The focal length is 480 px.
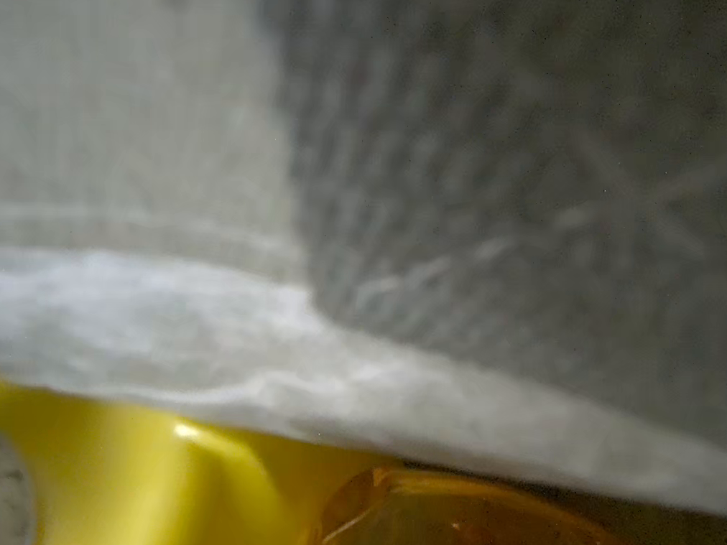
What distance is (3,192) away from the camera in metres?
0.056

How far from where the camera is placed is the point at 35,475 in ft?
0.293

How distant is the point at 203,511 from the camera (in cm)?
8.5

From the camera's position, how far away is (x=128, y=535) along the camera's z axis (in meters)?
0.082

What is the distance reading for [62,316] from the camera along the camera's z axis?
2.53 inches

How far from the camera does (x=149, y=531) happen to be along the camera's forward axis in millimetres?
82
